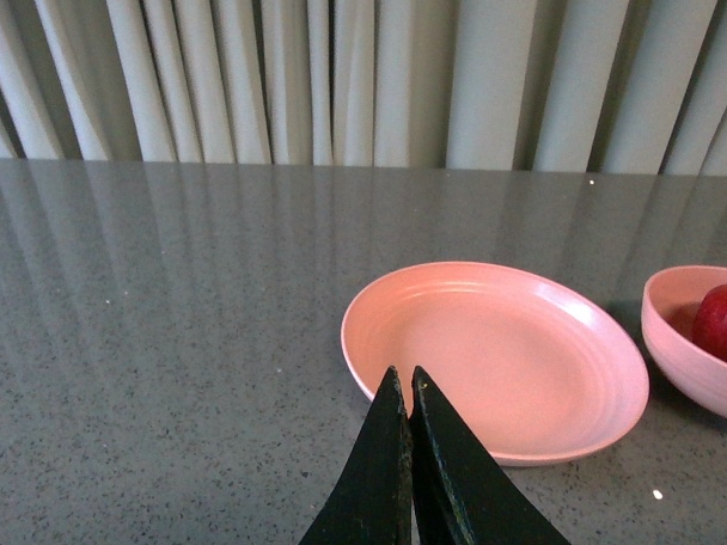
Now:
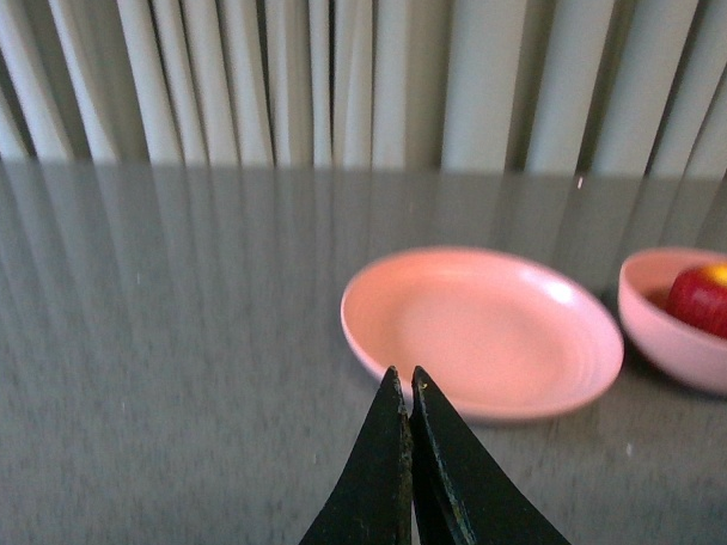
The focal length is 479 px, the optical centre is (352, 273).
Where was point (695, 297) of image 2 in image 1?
[726, 321]
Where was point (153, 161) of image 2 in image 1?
[146, 161]
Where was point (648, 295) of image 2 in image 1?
[674, 316]
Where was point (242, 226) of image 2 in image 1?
[237, 233]
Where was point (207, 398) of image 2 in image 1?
[196, 432]
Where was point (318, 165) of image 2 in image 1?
[318, 165]
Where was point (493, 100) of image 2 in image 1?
[501, 98]
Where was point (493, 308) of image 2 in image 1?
[504, 327]
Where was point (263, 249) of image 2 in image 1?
[260, 258]
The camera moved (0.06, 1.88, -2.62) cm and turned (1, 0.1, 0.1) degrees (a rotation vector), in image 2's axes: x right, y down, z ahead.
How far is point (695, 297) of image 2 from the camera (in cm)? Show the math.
In image 1: (726, 321)
Lens distortion: small
Without the rotation = (726, 321) rotated by (-1, -0.1, -0.1) degrees = (725, 329)
Shift in y = 329 - 297 = 32 px
Pixels from centre = 329 - 273 = 56 px
Depth = (focal length * move down - pixels from centre * move ahead) / shift = (479 * 1.88 - 56 * (-2.62)) / 32 = (900.52 - (-146.72)) / 32 = 1047.24 / 32 = 32.7 cm
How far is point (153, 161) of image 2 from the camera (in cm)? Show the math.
In image 1: (146, 161)
Lens distortion: small
Without the rotation = (146, 161) rotated by (-1, -0.1, -0.1) degrees = (146, 170)
Shift in y = 170 - 161 = 9 px, too small to triangulate
Depth by eye: about 72.4 cm
